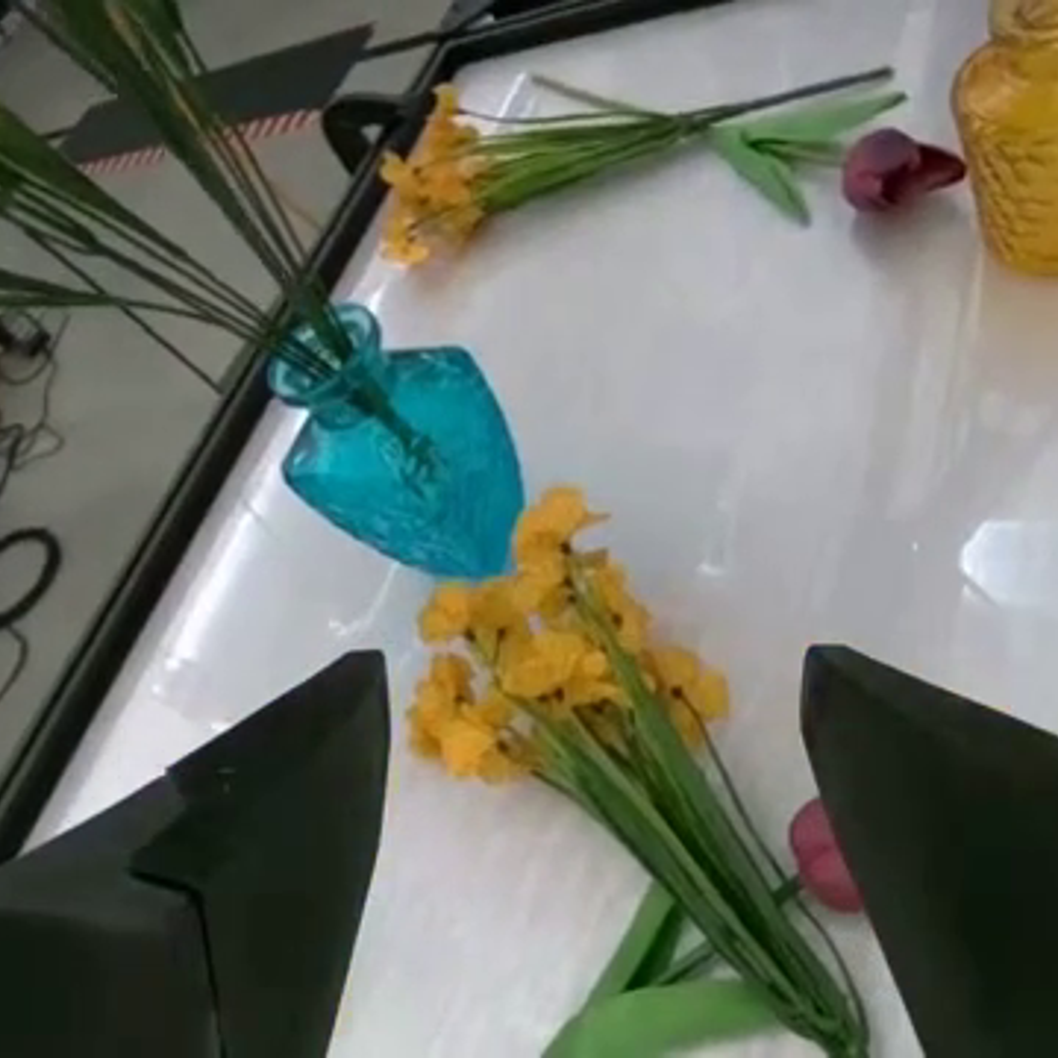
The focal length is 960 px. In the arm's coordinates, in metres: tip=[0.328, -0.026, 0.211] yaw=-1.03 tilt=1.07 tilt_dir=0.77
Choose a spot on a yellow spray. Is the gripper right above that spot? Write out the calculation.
Yellow spray: pixel (562, 662)
Going straight down, the gripper lands at: (831, 1054)
Offset right in the image ~ -0.058 m
Offset up in the image ~ 0.114 m
Image right, in the arm's axes = (cos(yaw), sin(yaw)) = (cos(-1.03), sin(-1.03)) = (0.515, -0.857)
Image up, in the arm's axes = (-sin(yaw), cos(yaw)) = (0.857, 0.515)
Move = offset right * image right + offset up * image up = -0.058 * (0.515, -0.857) + 0.114 * (0.857, 0.515) = (0.068, 0.108) m
Target = tip + move = (0.328, -0.026) + (0.068, 0.108) = (0.396, 0.082) m
Length of the move = sqrt(0.068**2 + 0.108**2) = 0.128 m
Lined up (within 0.02 m)? 0.128 >= 0.02, so no
